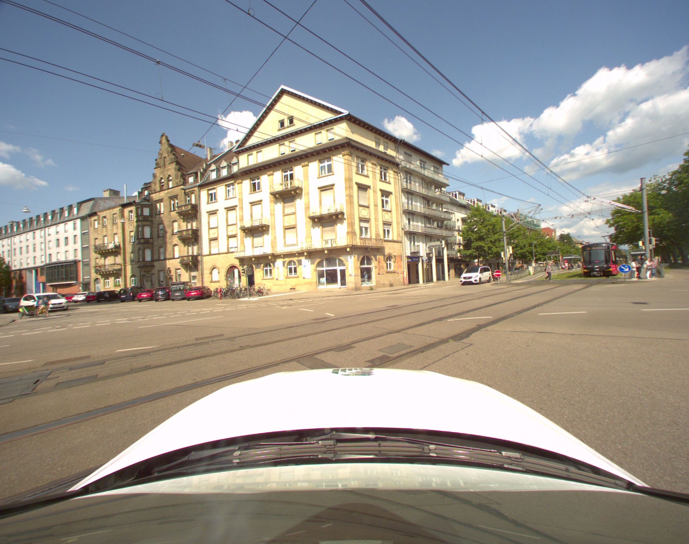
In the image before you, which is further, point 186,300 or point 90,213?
point 90,213

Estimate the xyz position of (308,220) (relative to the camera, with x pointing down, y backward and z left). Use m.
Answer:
(-5.66, -29.25, 4.64)

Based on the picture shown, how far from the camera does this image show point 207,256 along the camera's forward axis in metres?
35.8

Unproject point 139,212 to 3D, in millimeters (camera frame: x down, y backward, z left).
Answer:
(-8988, -40355, 32854)

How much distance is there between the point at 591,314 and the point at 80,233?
2883 inches

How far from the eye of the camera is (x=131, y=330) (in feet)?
31.7

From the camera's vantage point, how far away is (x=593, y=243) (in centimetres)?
2720

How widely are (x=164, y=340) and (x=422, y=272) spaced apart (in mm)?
32935

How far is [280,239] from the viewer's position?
30.9 meters

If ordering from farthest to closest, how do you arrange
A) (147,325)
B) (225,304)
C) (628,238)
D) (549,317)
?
(628,238)
(225,304)
(147,325)
(549,317)

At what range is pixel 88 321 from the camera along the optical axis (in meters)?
14.4

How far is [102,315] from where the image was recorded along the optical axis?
1754 centimetres

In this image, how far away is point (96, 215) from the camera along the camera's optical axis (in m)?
47.2

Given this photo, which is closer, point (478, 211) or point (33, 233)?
point (478, 211)

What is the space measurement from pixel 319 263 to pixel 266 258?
7331 millimetres

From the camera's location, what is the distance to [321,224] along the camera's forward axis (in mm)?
28672

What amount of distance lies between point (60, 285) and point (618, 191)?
88.1 metres

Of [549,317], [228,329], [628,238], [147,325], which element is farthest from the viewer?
[628,238]

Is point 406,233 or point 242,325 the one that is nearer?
point 242,325

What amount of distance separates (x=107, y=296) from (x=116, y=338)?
38.1 metres

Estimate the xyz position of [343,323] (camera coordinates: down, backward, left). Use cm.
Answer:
(165, -813, 18)

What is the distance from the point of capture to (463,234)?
46968 millimetres

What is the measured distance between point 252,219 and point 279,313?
2413 centimetres
